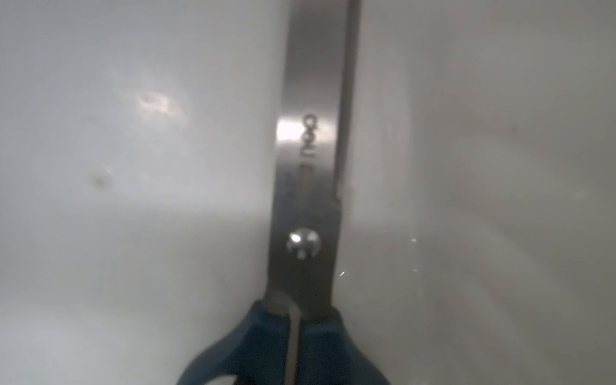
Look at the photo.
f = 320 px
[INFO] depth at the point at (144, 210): 3 inches
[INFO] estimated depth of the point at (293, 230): 3 inches
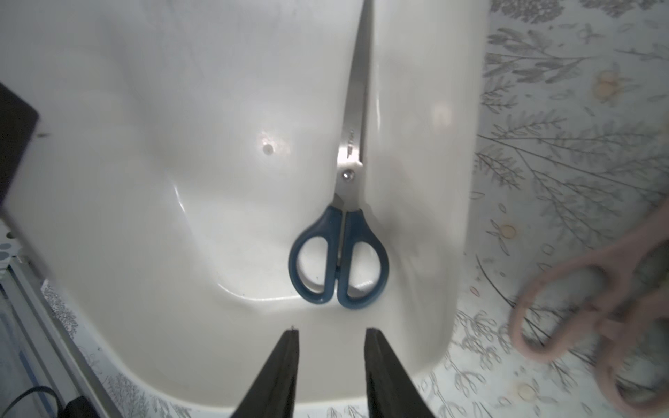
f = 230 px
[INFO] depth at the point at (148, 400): 9 inches
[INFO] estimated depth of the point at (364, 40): 5 inches
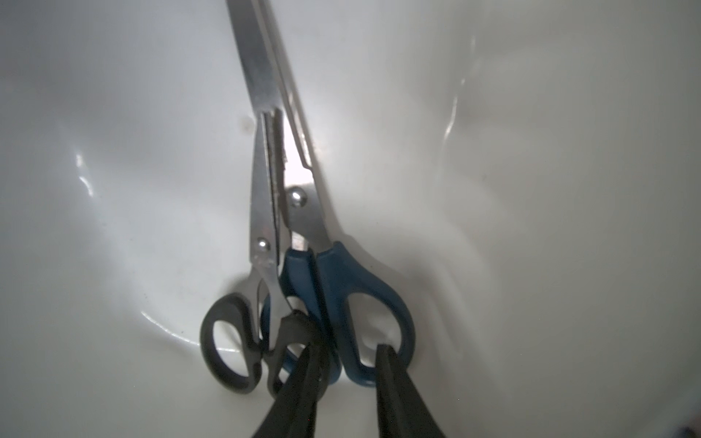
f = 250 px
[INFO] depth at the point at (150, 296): 4 inches
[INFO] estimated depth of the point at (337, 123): 3 inches
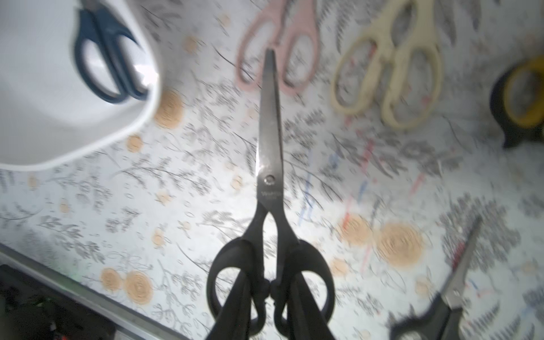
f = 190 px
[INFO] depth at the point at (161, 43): 8 inches
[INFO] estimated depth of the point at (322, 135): 7 inches
